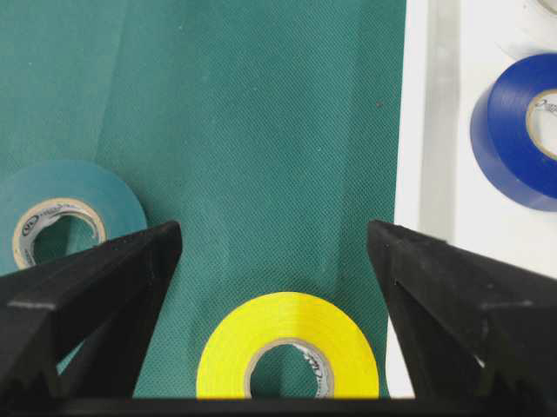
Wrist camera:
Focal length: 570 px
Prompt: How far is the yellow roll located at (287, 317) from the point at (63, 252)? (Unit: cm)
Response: 10.2 centimetres

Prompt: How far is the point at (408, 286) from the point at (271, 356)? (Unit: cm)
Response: 13.4 centimetres

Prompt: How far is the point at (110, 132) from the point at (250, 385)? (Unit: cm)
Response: 13.0 centimetres

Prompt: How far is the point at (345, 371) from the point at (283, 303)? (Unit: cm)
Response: 3.7 centimetres

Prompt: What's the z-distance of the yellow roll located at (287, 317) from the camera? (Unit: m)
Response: 0.231 metres

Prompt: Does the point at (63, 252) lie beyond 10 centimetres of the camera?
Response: yes

